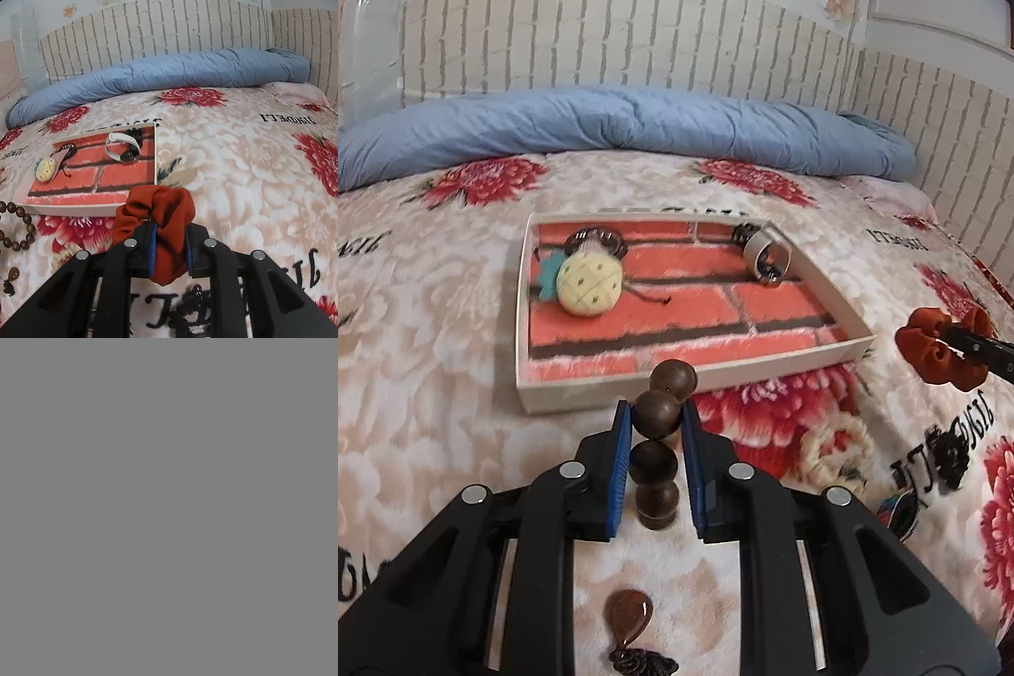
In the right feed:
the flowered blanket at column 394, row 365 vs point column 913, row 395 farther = point column 913, row 395
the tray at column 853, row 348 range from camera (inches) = 11.1
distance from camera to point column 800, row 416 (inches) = 9.9
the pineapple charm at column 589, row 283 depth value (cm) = 25.4
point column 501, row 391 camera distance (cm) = 21.1
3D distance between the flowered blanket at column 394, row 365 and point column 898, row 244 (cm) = 89.6
